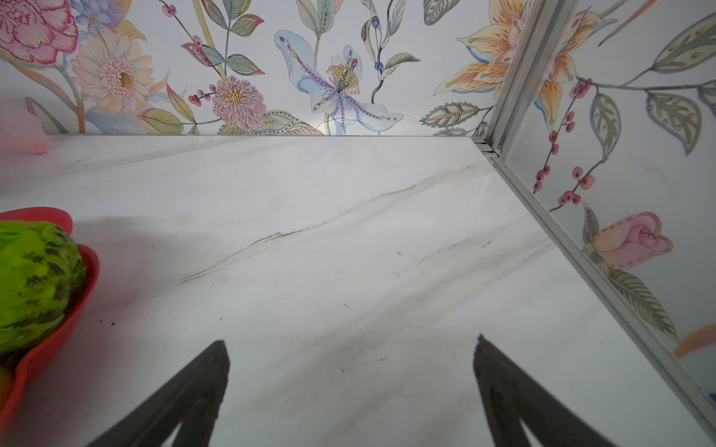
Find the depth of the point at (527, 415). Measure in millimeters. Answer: approx. 68 millimeters
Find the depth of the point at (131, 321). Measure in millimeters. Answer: approx. 191 millimeters
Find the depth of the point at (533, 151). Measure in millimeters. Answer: approx. 396 millimeters
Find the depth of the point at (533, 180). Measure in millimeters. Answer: approx. 398 millimeters
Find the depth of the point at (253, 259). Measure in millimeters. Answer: approx. 238 millimeters
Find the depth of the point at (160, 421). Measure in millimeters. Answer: approx. 63 millimeters
